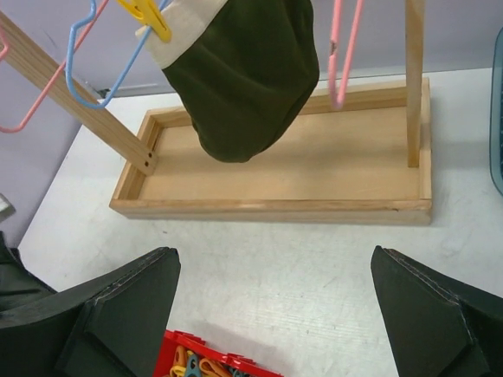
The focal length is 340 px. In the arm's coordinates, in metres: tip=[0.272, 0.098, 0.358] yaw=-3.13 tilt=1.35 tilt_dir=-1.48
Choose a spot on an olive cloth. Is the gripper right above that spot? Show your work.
Olive cloth: pixel (239, 58)
Spot straight below the gripper: (359, 337)
Error right in the picture: about -0.078 m
Error up in the picture: about 0.279 m
Picture right, in the arm's axes = (cos(yaw), sin(yaw)) = (cos(-3.13), sin(-3.13)) = (-1.000, -0.012)
Picture up, in the arm's axes = (-sin(yaw), cos(yaw)) = (0.012, -1.000)
Move = error right * picture right + error up * picture up = -0.078 * (-1.000, -0.012) + 0.279 * (0.012, -1.000) = (0.081, -0.278) m
New position = tip + move = (0.272, 0.098) + (0.081, -0.278) = (0.353, -0.180) m
Distance to move = sqrt(0.081^2 + (-0.278)^2) = 0.290 m
Lined up (within 0.02 m)? 0.290 >= 0.02, so no
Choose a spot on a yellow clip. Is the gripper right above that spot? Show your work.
Yellow clip: pixel (139, 12)
Spot straight below the gripper: (359, 337)
Error right in the picture: about -0.116 m
Error up in the picture: about 0.223 m
Picture right, in the arm's axes = (cos(yaw), sin(yaw)) = (cos(-3.13), sin(-3.13)) = (-1.000, -0.012)
Picture up, in the arm's axes = (-sin(yaw), cos(yaw)) = (0.012, -1.000)
Move = error right * picture right + error up * picture up = -0.116 * (-1.000, -0.012) + 0.223 * (0.012, -1.000) = (0.119, -0.222) m
New position = tip + move = (0.272, 0.098) + (0.119, -0.222) = (0.391, -0.124) m
Distance to move = sqrt(0.119^2 + (-0.222)^2) = 0.252 m
Lined up (within 0.02 m)? 0.252 >= 0.02, so no
